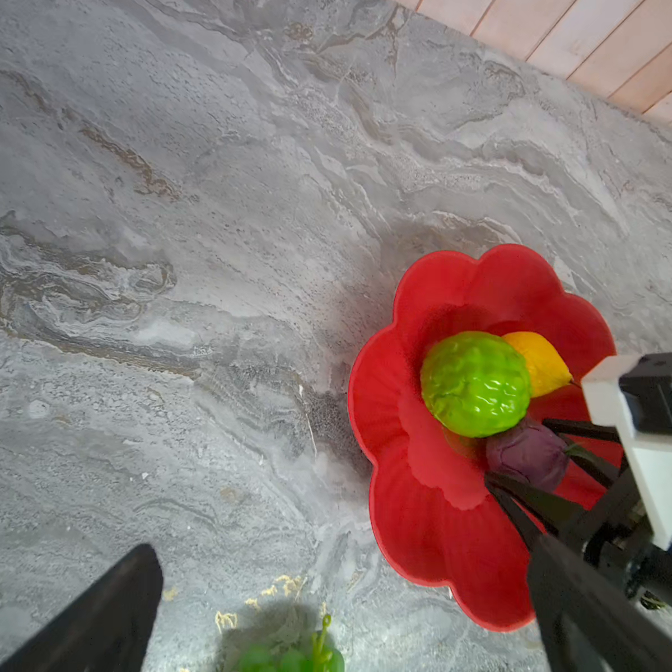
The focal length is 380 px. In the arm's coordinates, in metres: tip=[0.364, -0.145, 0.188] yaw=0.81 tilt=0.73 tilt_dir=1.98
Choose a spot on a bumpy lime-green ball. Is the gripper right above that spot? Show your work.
Bumpy lime-green ball: pixel (475, 376)
Spot straight below the gripper: (254, 478)
Offset right in the image ≈ 0.134 m
Offset up in the image ≈ 0.061 m
Image right, in the arm's axes = (cos(yaw), sin(yaw)) = (cos(0.81), sin(0.81)) = (0.689, 0.724)
Image up, in the arm's axes = (-sin(yaw), cos(yaw)) = (-0.724, 0.689)
Move = offset right × image right + offset up × image up = 0.134 × (0.689, 0.724) + 0.061 × (-0.724, 0.689) = (0.048, 0.139) m
New position = tip + move = (0.364, -0.145) + (0.048, 0.139) = (0.412, -0.006) m
Distance to move = √(0.048² + 0.139²) = 0.147 m
Lined up (within 0.02 m)? 0.147 ≥ 0.02, so no
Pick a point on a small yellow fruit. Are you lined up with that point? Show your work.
Small yellow fruit: pixel (546, 367)
Spot straight below the gripper: (254, 478)
Offset right in the image ≈ 0.209 m
Offset up in the image ≈ 0.071 m
Image right, in the arm's axes = (cos(yaw), sin(yaw)) = (cos(0.81), sin(0.81)) = (0.689, 0.724)
Image up, in the arm's axes = (-sin(yaw), cos(yaw)) = (-0.724, 0.689)
Move = offset right × image right + offset up × image up = 0.209 × (0.689, 0.724) + 0.071 × (-0.724, 0.689) = (0.093, 0.200) m
New position = tip + move = (0.364, -0.145) + (0.093, 0.200) = (0.457, 0.055) m
Distance to move = √(0.093² + 0.200²) = 0.221 m
Lined up (within 0.02 m)? 0.221 ≥ 0.02, so no
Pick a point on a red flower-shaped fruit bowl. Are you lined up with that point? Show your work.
Red flower-shaped fruit bowl: pixel (449, 540)
Spot straight below the gripper: (254, 478)
Offset right in the image ≈ 0.140 m
Offset up in the image ≈ -0.046 m
Image right, in the arm's axes = (cos(yaw), sin(yaw)) = (cos(0.81), sin(0.81)) = (0.689, 0.724)
Image up, in the arm's axes = (-sin(yaw), cos(yaw)) = (-0.724, 0.689)
Move = offset right × image right + offset up × image up = 0.140 × (0.689, 0.724) + (-0.046) × (-0.724, 0.689) = (0.130, 0.070) m
New position = tip + move = (0.364, -0.145) + (0.130, 0.070) = (0.494, -0.075) m
Distance to move = √(0.130² + 0.070²) = 0.148 m
Lined up (within 0.02 m)? 0.148 ≥ 0.02, so no
